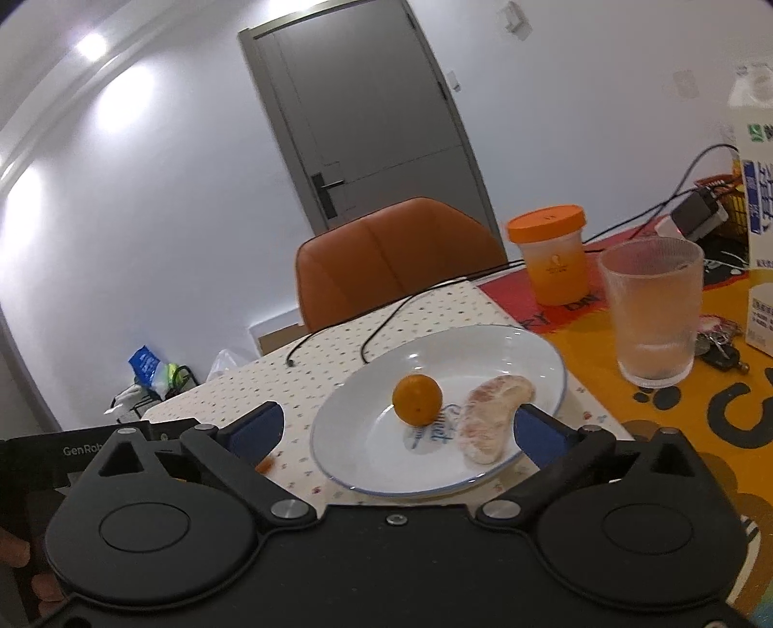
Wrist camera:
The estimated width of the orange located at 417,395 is 4.0 centimeters.
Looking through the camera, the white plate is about 28.5 centimeters away.
